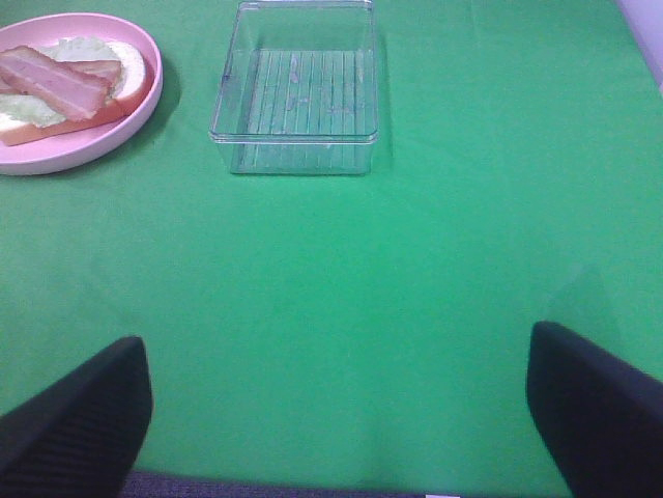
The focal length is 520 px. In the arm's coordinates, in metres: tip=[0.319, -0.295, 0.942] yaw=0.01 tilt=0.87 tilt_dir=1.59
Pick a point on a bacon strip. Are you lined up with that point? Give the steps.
Bacon strip: pixel (75, 93)
Spot straight below the gripper: (329, 458)
Gap right in the picture ≈ -0.223 m
Gap up in the picture ≈ 0.300 m
Picture right, in the arm's axes = (cos(yaw), sin(yaw)) = (cos(0.01), sin(0.01)) = (1.000, 0.010)
Picture up, in the arm's axes = (-sin(yaw), cos(yaw)) = (-0.010, 1.000)
Move = gap right × picture right + gap up × picture up = -0.223 × (1.000, 0.010) + 0.300 × (-0.010, 1.000) = (-0.226, 0.298) m
Target = tip + move = (0.319, -0.295) + (-0.226, 0.298) = (0.093, 0.003) m
Distance to move = √((-0.226)² + 0.298²) = 0.374 m
Lined up (within 0.02 m)? 0.374 ≥ 0.02, so no
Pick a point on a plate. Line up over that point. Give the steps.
Plate: pixel (58, 153)
Spot straight below the gripper: (329, 458)
Gap right in the picture ≈ -0.219 m
Gap up in the picture ≈ 0.232 m
Picture right, in the arm's axes = (cos(yaw), sin(yaw)) = (cos(0.01), sin(0.01)) = (1.000, 0.010)
Picture up, in the arm's axes = (-sin(yaw), cos(yaw)) = (-0.010, 1.000)
Move = gap right × picture right + gap up × picture up = -0.219 × (1.000, 0.010) + 0.232 × (-0.010, 1.000) = (-0.221, 0.230) m
Target = tip + move = (0.319, -0.295) + (-0.221, 0.230) = (0.098, -0.065) m
Distance to move = √((-0.221)² + 0.230²) = 0.319 m
Lined up before moving (within 0.02 m)? 0.319 ≥ 0.02, so no
